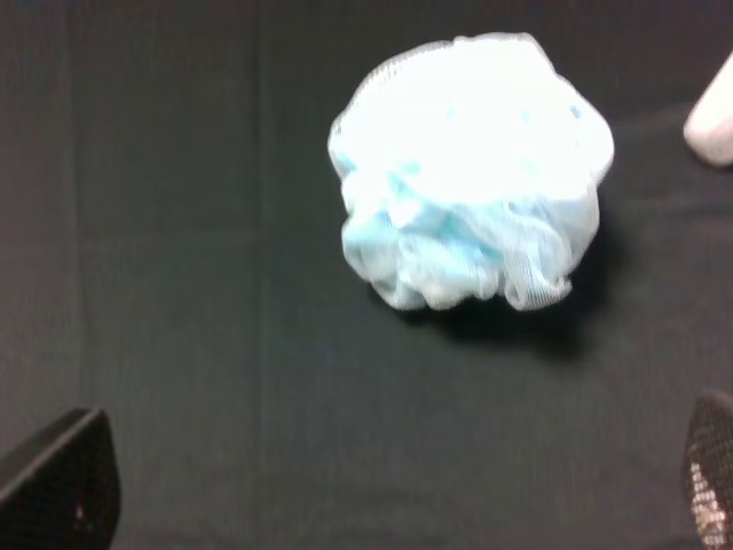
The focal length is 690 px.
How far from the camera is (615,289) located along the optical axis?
1.300 feet

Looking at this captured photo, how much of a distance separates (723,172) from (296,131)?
0.267 meters

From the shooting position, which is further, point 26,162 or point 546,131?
point 26,162

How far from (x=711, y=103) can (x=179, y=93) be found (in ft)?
1.091

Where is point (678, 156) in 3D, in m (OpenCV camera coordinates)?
(0.195, -0.072, 0.439)

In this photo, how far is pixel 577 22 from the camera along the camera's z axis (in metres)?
0.494

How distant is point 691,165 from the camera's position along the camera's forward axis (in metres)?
0.435

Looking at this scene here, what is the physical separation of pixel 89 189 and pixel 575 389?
30.7 centimetres

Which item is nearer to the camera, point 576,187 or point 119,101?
point 576,187

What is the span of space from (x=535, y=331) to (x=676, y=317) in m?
0.078

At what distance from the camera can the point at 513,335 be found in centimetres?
38.4

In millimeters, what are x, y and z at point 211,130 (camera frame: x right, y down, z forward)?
(-100, -92, 452)

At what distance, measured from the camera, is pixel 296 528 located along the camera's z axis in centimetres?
33.8

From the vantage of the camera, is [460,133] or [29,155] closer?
[460,133]

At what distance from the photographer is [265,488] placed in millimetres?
347

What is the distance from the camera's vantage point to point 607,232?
0.414 meters

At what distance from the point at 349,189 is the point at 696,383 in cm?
20.8

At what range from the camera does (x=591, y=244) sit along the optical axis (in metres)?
0.410

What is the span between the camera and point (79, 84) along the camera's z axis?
0.472m

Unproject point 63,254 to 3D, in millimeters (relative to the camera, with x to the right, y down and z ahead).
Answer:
(-176, -10, 408)

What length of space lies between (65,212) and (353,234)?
18.8 centimetres
